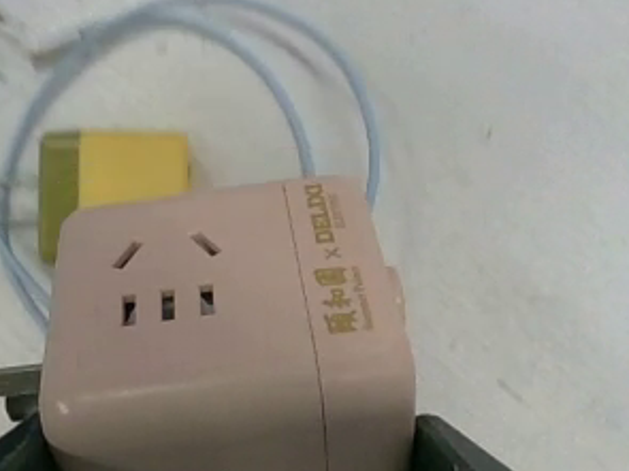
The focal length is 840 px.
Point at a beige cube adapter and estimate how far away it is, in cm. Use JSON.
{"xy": [227, 378], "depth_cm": 12.3}
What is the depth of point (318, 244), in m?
0.140
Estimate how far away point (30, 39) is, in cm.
27.9
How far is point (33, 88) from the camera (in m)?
0.278
